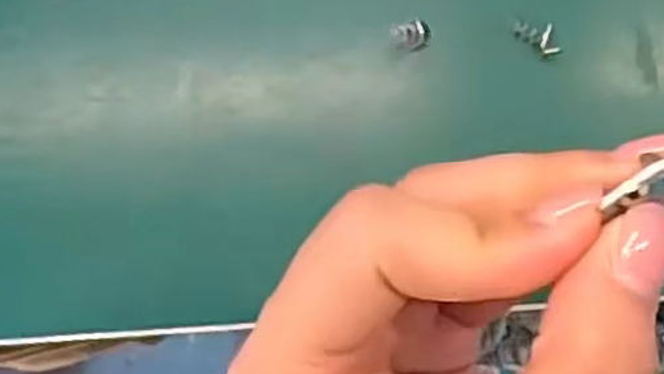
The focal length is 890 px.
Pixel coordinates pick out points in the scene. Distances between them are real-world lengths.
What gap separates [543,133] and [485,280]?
118 millimetres

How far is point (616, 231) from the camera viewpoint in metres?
0.148

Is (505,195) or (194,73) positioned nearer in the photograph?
(505,195)

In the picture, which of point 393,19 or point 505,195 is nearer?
point 505,195

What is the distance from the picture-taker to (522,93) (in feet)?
0.834

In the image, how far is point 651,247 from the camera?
14.8 centimetres

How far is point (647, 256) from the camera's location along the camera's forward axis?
14.8 cm

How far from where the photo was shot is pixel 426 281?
0.148m

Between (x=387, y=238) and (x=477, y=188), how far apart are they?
2.4cm

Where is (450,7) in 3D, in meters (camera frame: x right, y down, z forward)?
(0.034, -0.052, 0.254)

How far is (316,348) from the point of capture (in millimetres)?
157

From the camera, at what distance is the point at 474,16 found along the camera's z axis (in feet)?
0.831

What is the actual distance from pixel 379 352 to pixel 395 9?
4.66 inches

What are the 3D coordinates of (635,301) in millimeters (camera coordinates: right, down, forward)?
(50, 19, 145)

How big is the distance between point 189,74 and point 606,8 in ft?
0.402

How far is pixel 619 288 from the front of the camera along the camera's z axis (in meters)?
0.145

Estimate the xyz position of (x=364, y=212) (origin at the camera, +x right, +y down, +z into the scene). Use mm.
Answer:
(6, 4, 152)

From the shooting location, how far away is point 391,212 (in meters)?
0.152

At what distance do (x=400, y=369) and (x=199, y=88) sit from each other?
0.379 ft

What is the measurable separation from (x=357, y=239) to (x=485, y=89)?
0.118m
